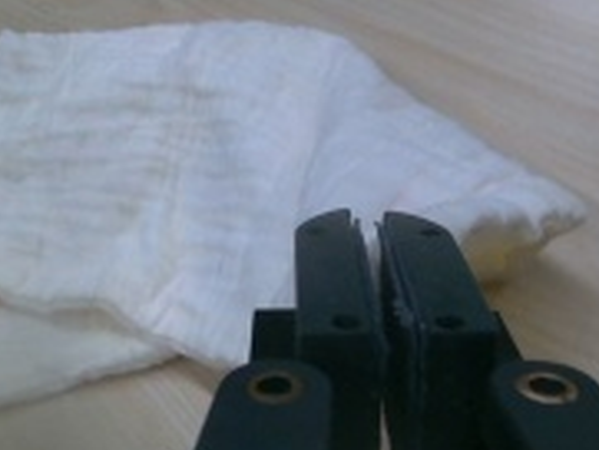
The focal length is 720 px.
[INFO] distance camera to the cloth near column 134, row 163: 20.6 centimetres
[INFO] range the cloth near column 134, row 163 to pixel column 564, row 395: 15.9 centimetres
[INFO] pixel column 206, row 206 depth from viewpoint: 18.8 centimetres
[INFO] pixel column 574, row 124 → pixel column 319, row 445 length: 17.9 centimetres
